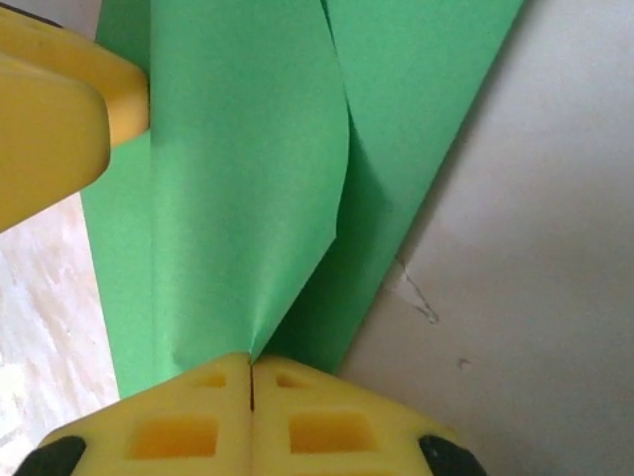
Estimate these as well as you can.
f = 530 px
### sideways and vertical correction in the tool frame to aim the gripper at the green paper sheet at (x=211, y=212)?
left by 7 millimetres and up by 26 millimetres

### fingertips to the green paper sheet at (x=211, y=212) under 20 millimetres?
no

